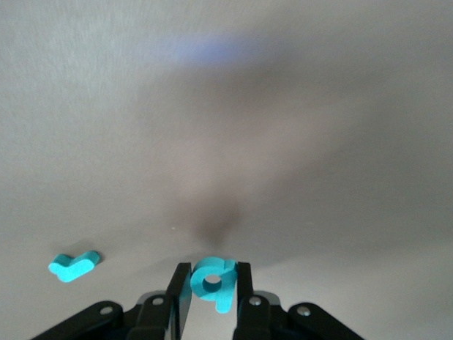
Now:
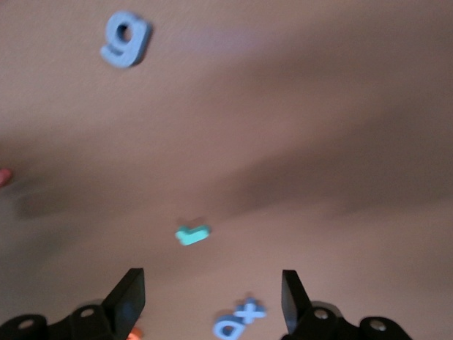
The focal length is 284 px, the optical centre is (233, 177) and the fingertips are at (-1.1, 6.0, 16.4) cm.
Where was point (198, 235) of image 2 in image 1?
[82, 267]
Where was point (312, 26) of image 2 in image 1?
out of view
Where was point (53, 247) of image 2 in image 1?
out of view
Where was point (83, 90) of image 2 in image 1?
out of view
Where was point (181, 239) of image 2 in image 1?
[58, 274]
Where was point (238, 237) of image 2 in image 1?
[140, 266]
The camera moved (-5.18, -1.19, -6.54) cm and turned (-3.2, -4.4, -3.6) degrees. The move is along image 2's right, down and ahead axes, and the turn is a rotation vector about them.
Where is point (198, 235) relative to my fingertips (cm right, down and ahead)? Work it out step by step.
Same point in image 1: (82, 267)
Lens distortion: small
With the camera's turn undone = (82, 267) rotated by (3.2, 4.4, 3.6) degrees = (106, 238)
Shift in x = 106 − 198 = -92 px
Pixels from centre = 106 − 233 = -127 px
Depth = (focal length × move right − pixels from centre × move ahead) ÷ shift = (284 × (-5.18) − (-127) × (-6.54)) ÷ (-92) = (-1471.12 − 830.58) ÷ (-92) = -2301.7 ÷ (-92) = 25.0 cm
Right of the camera = (x − centre x) × depth ÷ focal length = (198 − 233) × 25.0 ÷ 284 = -3.1 cm
Down from the camera = (y − centre y) × depth ÷ focal length = (235 − 177) × 25.0 ÷ 284 = 5.1 cm
From the fingertips = (right, down, depth) − fingertips = (-3.1, 5.1, 25.0) − (-1.1, 6.0, 16.4) = (-2.0, -0.9, 8.6) cm
Would closing now pinch that exact spot? no
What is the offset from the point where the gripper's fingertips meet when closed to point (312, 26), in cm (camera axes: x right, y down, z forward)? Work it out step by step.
Same point in image 1: out of view, so can't triangulate
Depth by eye ≈ 17.8 cm
Right of the camera = (x − centre x) × depth ÷ focal length = (312 − 233) × 17.8 ÷ 284 = 5.0 cm
Down from the camera = (y − centre y) × depth ÷ focal length = (26 − 177) × 17.8 ÷ 284 = -9.5 cm
From the fingertips = (right, down, depth) − fingertips = (5.0, -9.5, 17.8) − (-1.1, 6.0, 16.4) = (6.1, -15.5, 1.4) cm
Would closing now pinch that exact spot? no
